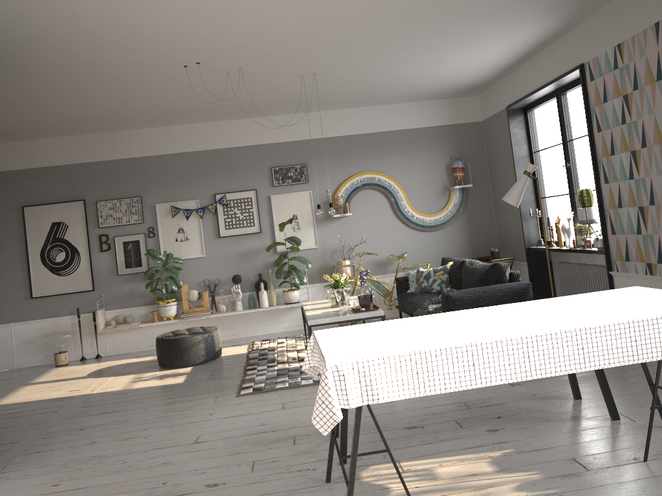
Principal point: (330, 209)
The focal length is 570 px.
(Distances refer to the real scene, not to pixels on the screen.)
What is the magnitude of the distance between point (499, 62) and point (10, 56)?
4.95 m

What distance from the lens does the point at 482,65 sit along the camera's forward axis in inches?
261

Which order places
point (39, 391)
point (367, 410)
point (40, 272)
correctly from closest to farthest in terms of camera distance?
point (367, 410)
point (39, 391)
point (40, 272)

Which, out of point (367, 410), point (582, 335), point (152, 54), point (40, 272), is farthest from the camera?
point (40, 272)

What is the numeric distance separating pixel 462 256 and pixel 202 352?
3.90 metres

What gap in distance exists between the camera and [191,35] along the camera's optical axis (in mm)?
4590

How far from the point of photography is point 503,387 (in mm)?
4226

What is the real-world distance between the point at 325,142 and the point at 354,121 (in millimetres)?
519

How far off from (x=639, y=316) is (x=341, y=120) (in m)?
6.04

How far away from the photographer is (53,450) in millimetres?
4040

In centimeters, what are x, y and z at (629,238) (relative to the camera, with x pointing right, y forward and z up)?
(269, 516, -27)

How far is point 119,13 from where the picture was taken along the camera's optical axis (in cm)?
402

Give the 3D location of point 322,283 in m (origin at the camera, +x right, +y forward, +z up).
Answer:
(-0.12, 7.96, -1.03)

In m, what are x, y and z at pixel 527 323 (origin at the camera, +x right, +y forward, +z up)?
(0.89, 2.57, -0.52)

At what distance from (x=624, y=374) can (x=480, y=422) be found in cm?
136

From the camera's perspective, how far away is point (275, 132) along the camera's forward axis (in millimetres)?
8023

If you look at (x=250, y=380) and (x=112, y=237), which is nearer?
(x=250, y=380)

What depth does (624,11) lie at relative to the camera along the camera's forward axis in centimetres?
487

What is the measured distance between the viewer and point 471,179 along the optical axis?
8251 millimetres

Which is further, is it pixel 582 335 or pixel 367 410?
pixel 367 410

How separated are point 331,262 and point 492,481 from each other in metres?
5.31

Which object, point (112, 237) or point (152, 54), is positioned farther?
point (112, 237)

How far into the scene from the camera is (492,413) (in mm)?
3730
